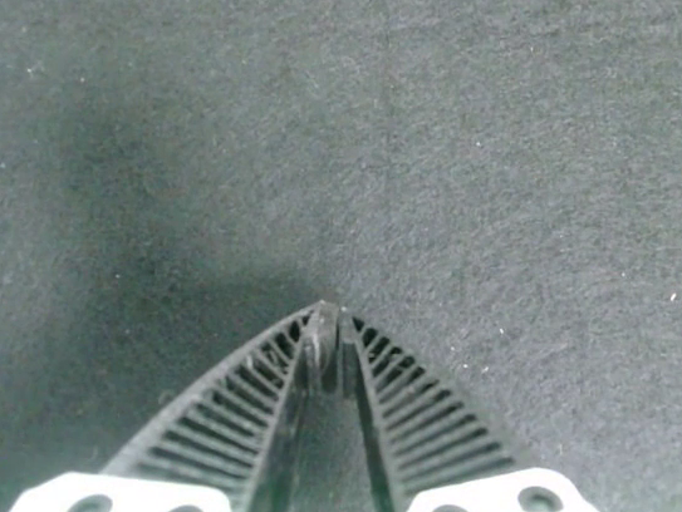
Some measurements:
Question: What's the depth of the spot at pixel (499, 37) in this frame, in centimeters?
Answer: Maybe 19.7 cm.

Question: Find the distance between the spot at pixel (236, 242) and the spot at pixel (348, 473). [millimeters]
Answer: Straight line: 80 mm.

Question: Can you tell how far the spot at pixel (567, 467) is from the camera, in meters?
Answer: 0.167 m.

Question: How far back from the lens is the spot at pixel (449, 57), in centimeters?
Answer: Roughly 19.8 cm from the viewpoint.

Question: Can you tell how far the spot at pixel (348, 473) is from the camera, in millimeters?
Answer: About 161 mm.

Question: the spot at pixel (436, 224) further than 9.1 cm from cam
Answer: yes

